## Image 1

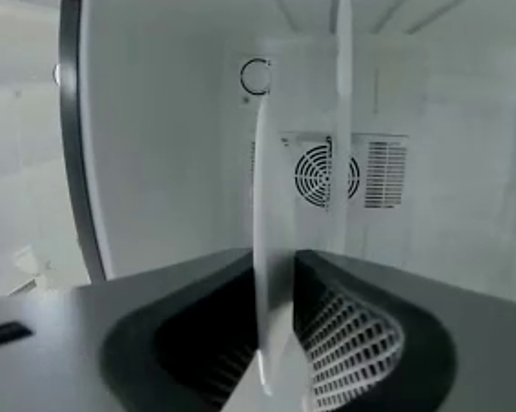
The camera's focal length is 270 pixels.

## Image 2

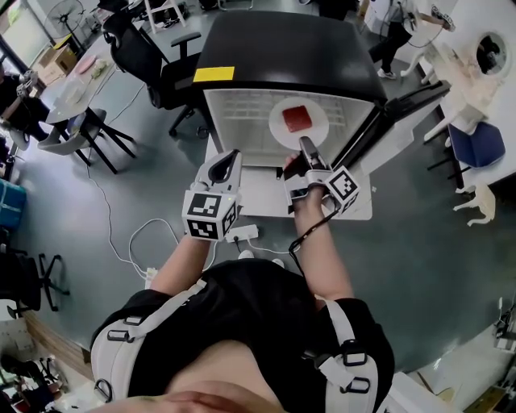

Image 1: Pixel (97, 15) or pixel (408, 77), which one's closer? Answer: Pixel (97, 15) is closest.
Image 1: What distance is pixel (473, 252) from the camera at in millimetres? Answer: Looks like 355 mm.
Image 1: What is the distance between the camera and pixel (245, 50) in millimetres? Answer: Roughly 295 mm.
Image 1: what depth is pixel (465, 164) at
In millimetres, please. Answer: Looks like 310 mm.
